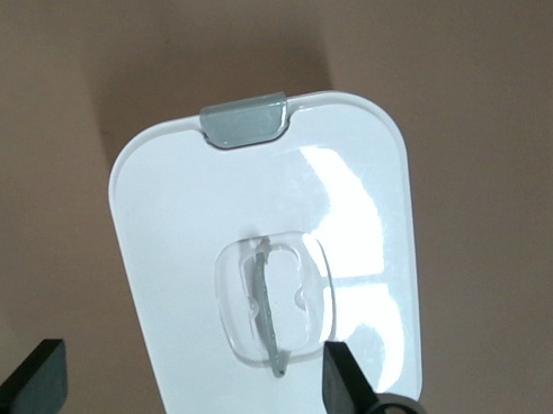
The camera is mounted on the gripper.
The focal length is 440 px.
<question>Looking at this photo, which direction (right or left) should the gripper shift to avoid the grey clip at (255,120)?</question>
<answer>left</answer>
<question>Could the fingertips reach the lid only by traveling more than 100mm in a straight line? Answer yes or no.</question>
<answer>yes</answer>
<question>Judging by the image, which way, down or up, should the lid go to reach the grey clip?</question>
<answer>up</answer>
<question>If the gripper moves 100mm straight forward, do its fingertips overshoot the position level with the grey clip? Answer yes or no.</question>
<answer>no</answer>
